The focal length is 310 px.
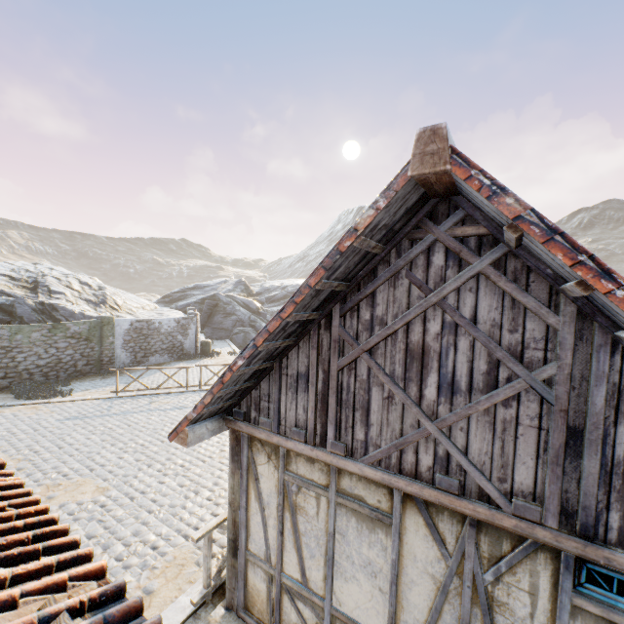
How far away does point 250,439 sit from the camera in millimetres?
4500

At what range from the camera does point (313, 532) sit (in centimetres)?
396

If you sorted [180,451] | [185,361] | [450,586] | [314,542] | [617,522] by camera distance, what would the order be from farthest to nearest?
1. [185,361]
2. [180,451]
3. [314,542]
4. [450,586]
5. [617,522]

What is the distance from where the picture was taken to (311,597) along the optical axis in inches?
156

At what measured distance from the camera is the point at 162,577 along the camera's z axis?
528cm

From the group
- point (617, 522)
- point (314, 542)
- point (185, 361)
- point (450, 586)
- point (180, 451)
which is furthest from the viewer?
point (185, 361)

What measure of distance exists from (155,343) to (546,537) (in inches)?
843

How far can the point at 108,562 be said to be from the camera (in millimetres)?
5539

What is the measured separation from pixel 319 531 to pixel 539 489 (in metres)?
2.61

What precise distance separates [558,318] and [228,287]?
3901 centimetres

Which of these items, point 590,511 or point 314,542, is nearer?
point 590,511

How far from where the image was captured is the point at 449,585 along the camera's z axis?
3.07 m

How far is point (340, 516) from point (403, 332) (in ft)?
7.93

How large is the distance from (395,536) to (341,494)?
2.28 ft

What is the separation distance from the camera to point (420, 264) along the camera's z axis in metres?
2.91

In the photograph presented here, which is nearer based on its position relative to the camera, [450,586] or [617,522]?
[617,522]

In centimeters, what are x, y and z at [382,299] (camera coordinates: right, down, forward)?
(71, -12, 312)

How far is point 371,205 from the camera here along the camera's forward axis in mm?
2459

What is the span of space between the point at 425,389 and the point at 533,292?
1.20m

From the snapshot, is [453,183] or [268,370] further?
[268,370]

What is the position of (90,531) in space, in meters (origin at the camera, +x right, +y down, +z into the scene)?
(-4.41, 4.37, 6.21)

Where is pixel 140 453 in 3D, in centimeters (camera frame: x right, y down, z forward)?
(-504, 418, 920)

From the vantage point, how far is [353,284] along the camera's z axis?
3.24 m
